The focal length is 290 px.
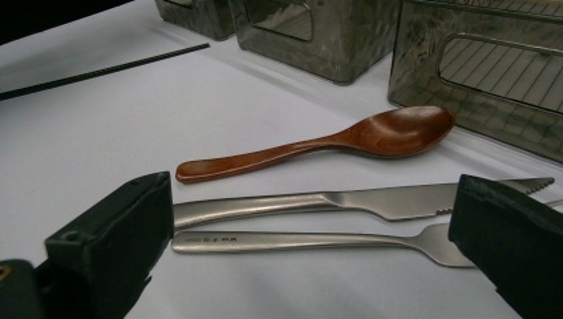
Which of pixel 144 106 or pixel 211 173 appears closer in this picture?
pixel 211 173

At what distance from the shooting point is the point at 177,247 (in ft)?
0.520

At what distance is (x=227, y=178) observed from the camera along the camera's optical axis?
0.627ft

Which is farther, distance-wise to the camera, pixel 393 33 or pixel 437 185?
pixel 393 33

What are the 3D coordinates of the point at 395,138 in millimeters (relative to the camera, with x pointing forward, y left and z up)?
(181, -72, 13)

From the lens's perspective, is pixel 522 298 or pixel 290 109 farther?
pixel 290 109

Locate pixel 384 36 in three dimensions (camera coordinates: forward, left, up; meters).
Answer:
(0.251, -0.090, 0.107)

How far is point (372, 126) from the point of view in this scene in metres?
0.188

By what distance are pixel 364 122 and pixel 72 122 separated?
26.0 centimetres

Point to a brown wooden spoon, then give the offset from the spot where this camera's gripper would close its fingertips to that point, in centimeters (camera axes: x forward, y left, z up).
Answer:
(299,150), offset (7.7, -0.3, 1.2)

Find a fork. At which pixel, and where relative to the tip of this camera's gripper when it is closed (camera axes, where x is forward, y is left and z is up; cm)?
[299, 241], offset (4.0, -0.1, -3.6)

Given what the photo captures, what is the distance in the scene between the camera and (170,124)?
0.795 ft

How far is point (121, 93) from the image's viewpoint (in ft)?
0.953

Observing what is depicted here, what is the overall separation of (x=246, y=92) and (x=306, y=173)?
0.113m

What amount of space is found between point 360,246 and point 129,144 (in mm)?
192

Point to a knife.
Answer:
(332,202)

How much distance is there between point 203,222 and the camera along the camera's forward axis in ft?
0.553

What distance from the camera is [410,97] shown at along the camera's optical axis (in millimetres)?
208

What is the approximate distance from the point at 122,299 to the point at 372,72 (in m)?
0.249

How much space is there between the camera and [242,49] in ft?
1.053
